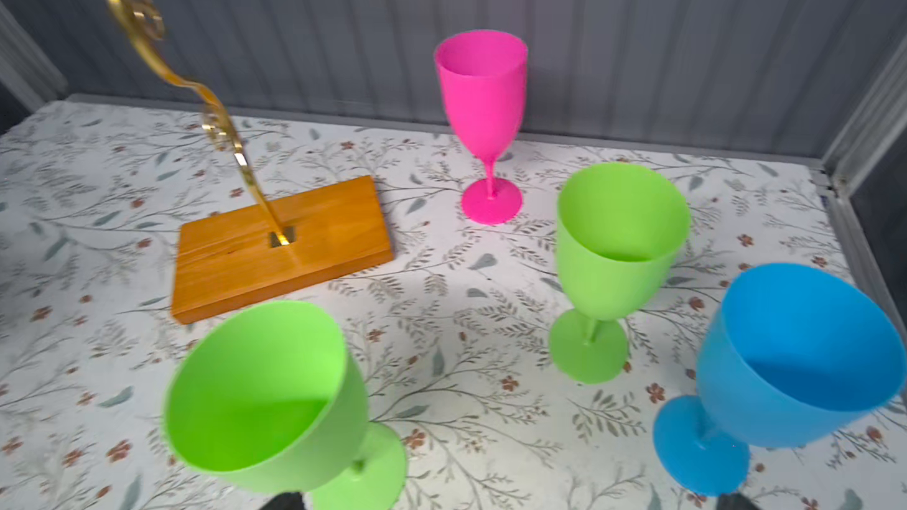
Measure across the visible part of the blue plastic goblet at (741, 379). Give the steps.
Physical size ≈ 18.1 cm
Edge pixels: (653, 430), (874, 303)
Size in the image = √((874 - 653)² + (430 - 303)²) = 255 px
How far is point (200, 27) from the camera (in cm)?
57.4
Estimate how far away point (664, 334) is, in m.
0.399
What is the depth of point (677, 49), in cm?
49.9
